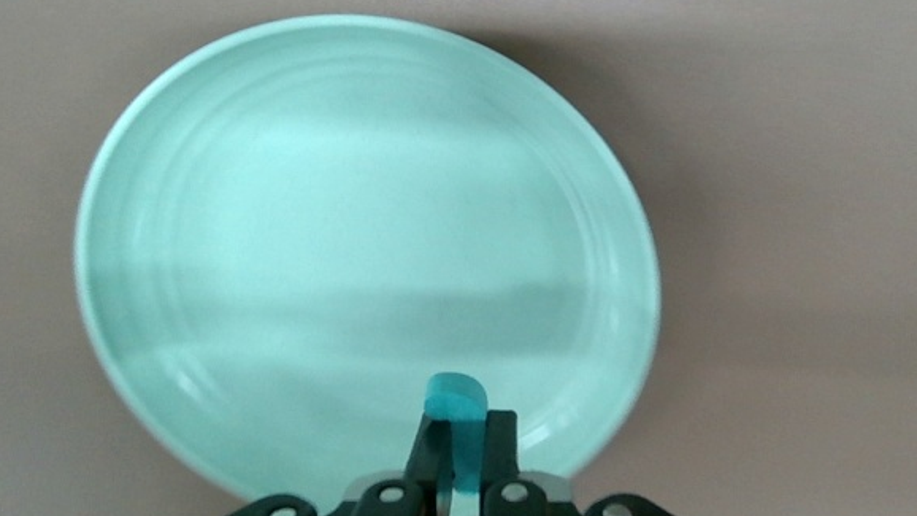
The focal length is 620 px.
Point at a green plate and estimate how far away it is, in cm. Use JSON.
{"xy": [311, 240], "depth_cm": 22.5}
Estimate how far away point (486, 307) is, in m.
0.233
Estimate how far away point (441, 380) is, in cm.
15.8
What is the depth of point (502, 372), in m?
0.242
